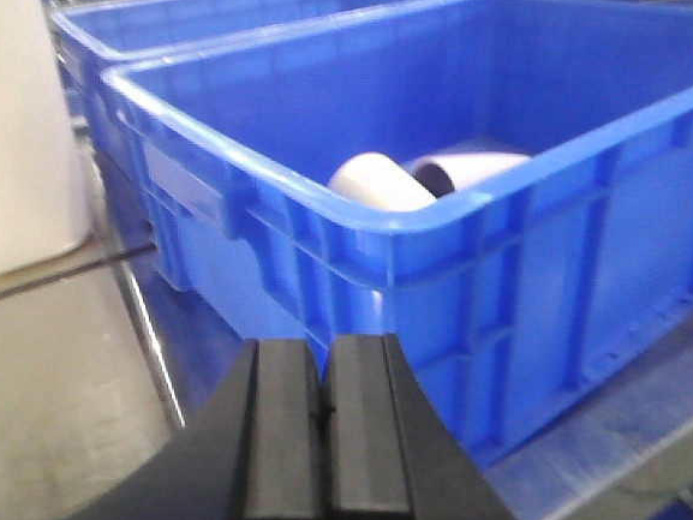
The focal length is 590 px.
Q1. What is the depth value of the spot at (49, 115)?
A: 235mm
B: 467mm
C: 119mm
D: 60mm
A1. B

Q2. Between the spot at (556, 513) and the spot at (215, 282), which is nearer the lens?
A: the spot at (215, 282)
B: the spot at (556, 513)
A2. B

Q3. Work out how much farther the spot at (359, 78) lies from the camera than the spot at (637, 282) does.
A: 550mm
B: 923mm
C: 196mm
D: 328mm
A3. C

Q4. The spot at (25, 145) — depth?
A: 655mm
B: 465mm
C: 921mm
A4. B

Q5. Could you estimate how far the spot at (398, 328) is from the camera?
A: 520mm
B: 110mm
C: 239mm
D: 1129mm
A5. C

